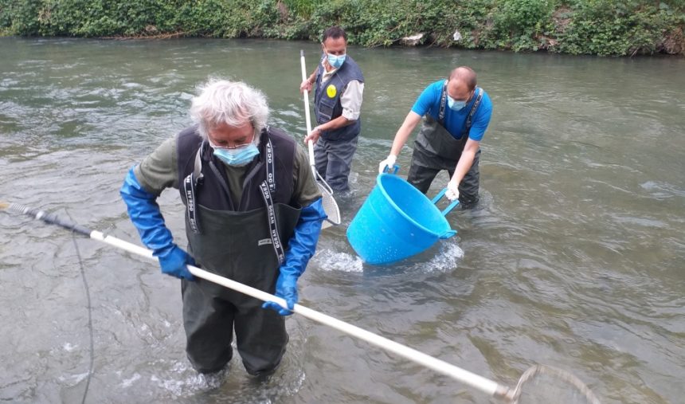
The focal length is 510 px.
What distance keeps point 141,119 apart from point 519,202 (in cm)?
637

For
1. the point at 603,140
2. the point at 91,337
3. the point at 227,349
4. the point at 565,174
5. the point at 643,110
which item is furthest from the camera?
the point at 643,110

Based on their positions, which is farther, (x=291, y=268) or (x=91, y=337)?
(x=91, y=337)

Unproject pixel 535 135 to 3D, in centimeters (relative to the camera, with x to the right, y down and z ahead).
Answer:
(298, -102, 793)

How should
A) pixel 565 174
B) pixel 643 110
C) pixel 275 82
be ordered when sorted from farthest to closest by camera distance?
pixel 275 82 → pixel 643 110 → pixel 565 174

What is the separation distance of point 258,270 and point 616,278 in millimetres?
3202

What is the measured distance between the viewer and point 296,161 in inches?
93.8

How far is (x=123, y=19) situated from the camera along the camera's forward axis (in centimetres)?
1933

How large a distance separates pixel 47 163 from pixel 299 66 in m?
7.50

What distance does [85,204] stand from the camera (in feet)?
18.2

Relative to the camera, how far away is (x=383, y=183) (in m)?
4.27

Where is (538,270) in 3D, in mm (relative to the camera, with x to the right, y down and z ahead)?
(1670, 585, 4387)

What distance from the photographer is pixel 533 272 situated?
436 centimetres

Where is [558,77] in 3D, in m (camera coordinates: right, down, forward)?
(4.91, -2.82, 11.66)

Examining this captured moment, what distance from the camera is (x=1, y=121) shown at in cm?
858

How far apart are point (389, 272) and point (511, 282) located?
3.29 feet

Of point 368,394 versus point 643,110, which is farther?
point 643,110

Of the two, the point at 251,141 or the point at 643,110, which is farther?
the point at 643,110

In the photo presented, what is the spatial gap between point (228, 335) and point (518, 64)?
1208cm

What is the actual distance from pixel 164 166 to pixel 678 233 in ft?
15.9

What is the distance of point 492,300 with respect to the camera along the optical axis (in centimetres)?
402

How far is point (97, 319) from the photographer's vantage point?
379cm

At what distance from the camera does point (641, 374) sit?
325cm
